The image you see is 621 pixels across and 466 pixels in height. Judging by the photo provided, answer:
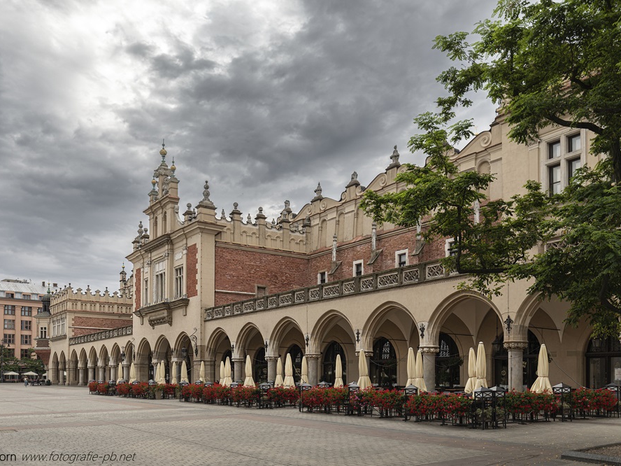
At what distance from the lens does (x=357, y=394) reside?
22194 millimetres

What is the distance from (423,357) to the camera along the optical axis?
1010 inches

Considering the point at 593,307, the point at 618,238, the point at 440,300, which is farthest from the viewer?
the point at 440,300

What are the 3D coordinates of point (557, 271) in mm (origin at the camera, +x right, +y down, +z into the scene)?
(4760, 750, 12677)

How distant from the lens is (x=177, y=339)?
145ft

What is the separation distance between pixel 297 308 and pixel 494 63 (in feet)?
68.2

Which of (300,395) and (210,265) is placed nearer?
(300,395)

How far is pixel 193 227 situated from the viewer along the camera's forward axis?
42156 mm

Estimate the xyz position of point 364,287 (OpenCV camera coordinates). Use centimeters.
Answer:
(238, 241, 2878)

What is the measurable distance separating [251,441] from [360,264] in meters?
24.6

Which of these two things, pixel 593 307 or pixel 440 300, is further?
pixel 440 300

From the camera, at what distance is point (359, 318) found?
28697 mm

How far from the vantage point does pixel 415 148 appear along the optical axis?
15.4m

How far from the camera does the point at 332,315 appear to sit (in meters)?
30.9

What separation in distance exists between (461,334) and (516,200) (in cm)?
1499

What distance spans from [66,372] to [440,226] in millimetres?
66184

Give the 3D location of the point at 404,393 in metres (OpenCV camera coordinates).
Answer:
(2.92, 4.99, 20.37)

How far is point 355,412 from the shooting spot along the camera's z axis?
2321cm

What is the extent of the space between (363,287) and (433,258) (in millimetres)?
6629

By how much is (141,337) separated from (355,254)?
19917mm

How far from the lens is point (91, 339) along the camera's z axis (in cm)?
6441

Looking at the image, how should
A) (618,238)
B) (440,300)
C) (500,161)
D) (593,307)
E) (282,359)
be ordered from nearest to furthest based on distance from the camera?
(618,238) < (593,307) < (440,300) < (500,161) < (282,359)
